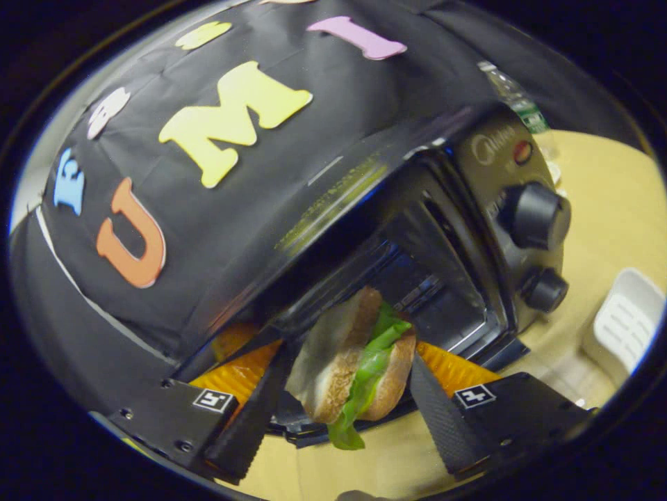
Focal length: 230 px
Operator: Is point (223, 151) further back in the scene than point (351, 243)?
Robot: Yep.
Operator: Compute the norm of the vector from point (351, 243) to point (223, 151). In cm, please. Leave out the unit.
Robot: 49.7
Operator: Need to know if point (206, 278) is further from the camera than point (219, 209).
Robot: Yep.
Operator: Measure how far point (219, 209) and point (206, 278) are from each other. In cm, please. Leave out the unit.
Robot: 23.1
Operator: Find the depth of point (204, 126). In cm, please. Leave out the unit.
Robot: 39.0
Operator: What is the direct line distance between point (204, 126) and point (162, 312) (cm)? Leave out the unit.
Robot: 68.5
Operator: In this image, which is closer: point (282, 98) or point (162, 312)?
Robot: point (282, 98)
